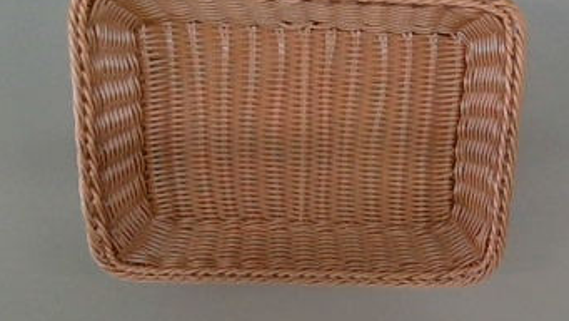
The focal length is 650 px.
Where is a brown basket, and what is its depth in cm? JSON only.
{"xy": [282, 129], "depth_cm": 56.2}
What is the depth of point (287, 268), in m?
0.54
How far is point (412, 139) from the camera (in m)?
0.57
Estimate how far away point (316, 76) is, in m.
0.55
